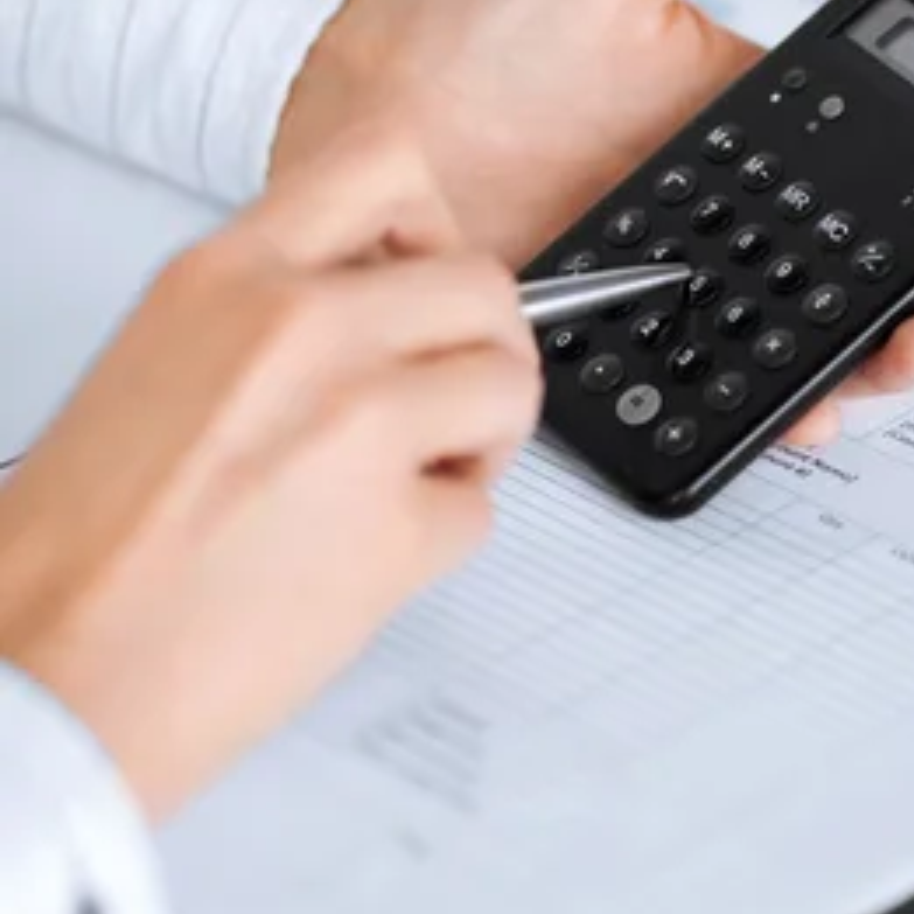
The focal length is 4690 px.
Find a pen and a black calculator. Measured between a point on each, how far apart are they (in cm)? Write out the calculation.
Pen: pixel (597, 292), depth ≈ 88.3 cm
Black calculator: pixel (828, 204), depth ≈ 90.5 cm
Offset in the image plane ≈ 4.7 cm
Depth offset = 90.5 − 88.3 = 2.2 cm
Total distance = √(offset in the image plane² + depth offset²) = √(4.7² + 2.2²) = 5.2 cm
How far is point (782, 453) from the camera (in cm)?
89.7
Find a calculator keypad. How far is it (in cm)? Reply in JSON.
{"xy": [730, 292], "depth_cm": 89.7}
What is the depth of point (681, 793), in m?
0.802
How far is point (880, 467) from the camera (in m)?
0.895
